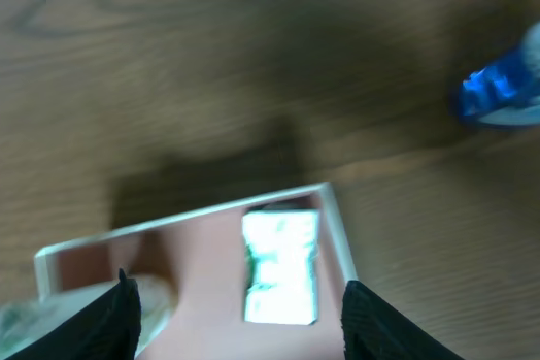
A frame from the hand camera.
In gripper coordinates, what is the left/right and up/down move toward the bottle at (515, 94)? 7.2 inches to the right / 1.3 inches up.
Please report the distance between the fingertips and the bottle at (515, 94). 9.5 inches.
